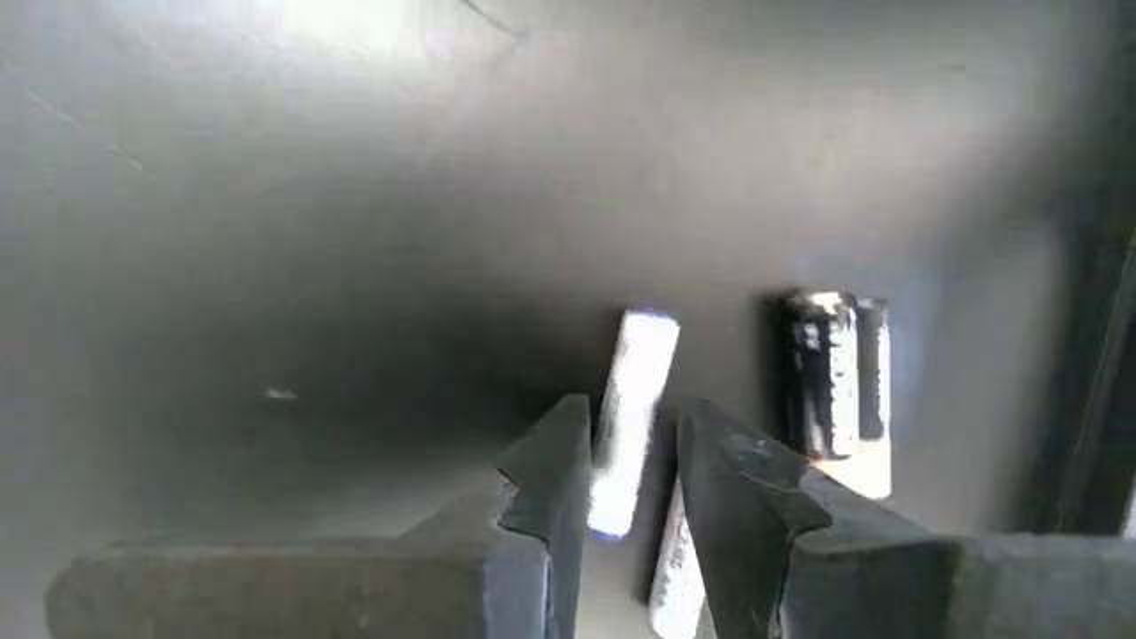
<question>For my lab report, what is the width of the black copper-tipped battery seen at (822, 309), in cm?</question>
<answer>1.2 centimetres</answer>
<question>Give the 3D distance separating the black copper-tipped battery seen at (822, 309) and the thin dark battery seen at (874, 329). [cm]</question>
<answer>1.4 centimetres</answer>
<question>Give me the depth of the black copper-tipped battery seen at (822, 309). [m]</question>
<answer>0.110 metres</answer>
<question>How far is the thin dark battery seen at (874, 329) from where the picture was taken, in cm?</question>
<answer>11.5 centimetres</answer>
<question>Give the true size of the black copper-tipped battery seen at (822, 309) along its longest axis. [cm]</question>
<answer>3.3 centimetres</answer>
